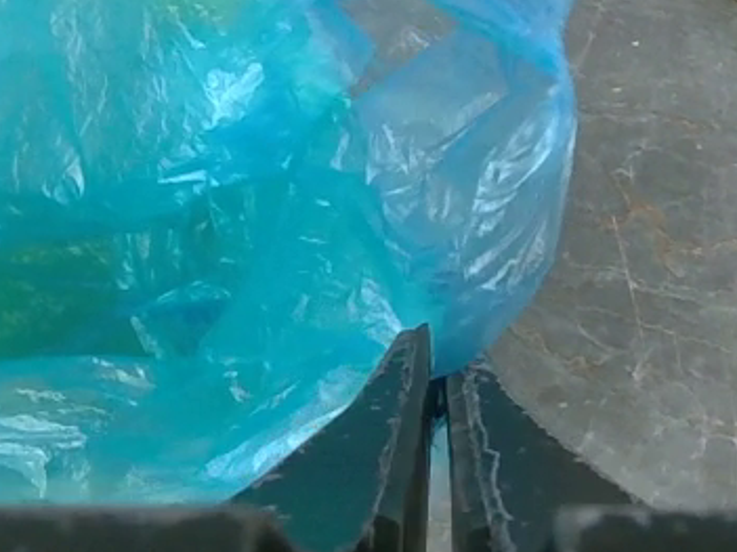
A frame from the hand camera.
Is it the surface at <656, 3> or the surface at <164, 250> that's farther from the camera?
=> Looks like the surface at <656, 3>.
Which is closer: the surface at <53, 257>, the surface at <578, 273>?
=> The surface at <53, 257>, I think.
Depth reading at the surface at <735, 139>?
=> Looks like 44.7 cm.
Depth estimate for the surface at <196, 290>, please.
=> Depth: 27.1 cm.
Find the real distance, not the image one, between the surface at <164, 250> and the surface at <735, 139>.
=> They're about 31.3 cm apart.
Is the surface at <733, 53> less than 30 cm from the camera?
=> No
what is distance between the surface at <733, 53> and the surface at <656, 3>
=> Around 4.8 cm, point to point.
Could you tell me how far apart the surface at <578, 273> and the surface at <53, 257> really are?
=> That's roughly 26.6 cm.
